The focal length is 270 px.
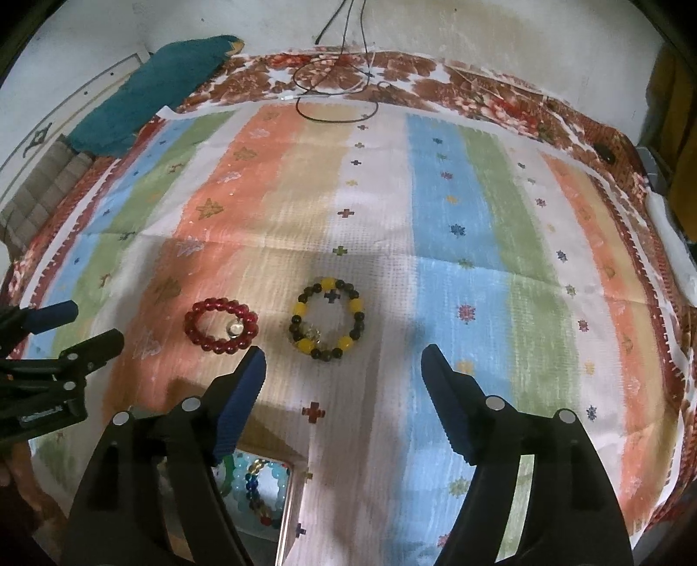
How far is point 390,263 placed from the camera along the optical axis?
0.928ft

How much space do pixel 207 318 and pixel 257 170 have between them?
0.24 m

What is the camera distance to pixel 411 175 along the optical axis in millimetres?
366

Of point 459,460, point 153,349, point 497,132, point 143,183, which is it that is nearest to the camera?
point 459,460

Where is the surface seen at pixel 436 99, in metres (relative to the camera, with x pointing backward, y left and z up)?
(-0.529, -0.224, 0.467)

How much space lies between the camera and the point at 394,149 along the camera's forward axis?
0.40 metres

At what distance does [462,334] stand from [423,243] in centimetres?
11.4

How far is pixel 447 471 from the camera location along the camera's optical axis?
178 mm

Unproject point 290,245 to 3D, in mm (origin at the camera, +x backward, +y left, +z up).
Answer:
(-297, 64, 44)

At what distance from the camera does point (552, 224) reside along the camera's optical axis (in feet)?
1.11

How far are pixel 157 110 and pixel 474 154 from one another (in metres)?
0.80

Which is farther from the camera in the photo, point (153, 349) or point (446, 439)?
point (153, 349)

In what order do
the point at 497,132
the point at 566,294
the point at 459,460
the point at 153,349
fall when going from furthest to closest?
the point at 497,132 → the point at 566,294 → the point at 153,349 → the point at 459,460

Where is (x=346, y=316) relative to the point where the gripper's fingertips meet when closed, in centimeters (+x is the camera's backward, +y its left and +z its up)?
(-12.7, 0.3, 0.6)

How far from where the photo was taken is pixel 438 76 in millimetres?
560

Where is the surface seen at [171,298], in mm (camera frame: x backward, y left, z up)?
(-255, 199, -15)

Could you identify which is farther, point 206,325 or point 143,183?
point 143,183

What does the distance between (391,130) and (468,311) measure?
0.36 m

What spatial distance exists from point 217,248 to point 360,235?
6.72 inches

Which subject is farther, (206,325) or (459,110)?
(459,110)

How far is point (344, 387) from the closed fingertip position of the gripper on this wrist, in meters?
0.11

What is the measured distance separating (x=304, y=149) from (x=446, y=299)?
321 millimetres

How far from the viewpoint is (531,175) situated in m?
0.40

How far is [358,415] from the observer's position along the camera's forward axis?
208 millimetres

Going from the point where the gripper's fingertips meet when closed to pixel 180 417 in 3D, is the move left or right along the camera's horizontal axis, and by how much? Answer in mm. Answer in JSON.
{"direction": "left", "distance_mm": 54}

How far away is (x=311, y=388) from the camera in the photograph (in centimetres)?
22.2

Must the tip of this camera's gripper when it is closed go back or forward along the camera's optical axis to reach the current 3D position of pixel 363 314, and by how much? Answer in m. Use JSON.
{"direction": "forward", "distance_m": 0.122}
